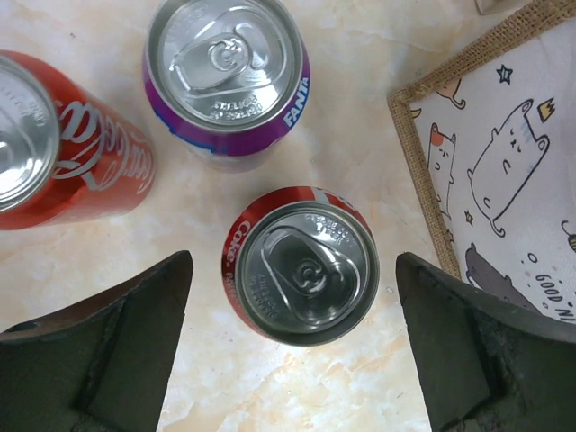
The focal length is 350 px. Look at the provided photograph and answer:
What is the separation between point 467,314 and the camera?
8.7 centimetres

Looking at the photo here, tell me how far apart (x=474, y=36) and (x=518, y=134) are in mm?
148

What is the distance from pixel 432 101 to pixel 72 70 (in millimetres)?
229

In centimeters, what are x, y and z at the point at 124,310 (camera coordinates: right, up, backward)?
(-4.4, -2.5, -9.2)

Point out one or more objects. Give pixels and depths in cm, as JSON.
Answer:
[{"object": "Coca-Cola can", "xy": [63, 153], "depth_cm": 11.9}, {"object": "Fanta can", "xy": [225, 72], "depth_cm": 12.3}, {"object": "Coke can", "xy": [301, 270], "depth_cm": 12.9}]

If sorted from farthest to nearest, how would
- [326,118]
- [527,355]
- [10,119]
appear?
[326,118], [10,119], [527,355]

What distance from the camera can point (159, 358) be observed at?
0.115 m

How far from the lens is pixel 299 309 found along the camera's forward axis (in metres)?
0.130

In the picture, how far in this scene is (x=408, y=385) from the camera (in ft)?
0.859

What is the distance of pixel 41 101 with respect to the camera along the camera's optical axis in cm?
11.5

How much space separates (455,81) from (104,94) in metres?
0.213

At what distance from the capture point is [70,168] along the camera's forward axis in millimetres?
123

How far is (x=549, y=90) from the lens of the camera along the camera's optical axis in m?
0.134

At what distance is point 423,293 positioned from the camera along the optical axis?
0.117 m

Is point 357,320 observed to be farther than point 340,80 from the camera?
No

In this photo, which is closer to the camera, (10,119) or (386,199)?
(10,119)

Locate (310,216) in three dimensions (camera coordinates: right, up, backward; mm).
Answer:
(7, 0, -130)

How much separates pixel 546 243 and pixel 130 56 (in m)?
0.254
